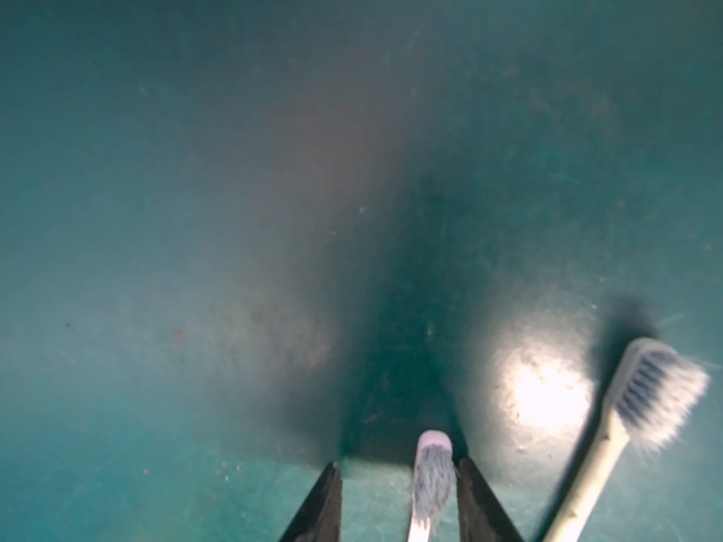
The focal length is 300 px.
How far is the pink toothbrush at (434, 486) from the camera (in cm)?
8.9
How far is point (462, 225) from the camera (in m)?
0.072
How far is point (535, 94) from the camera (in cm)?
6.3
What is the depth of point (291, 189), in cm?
7.3
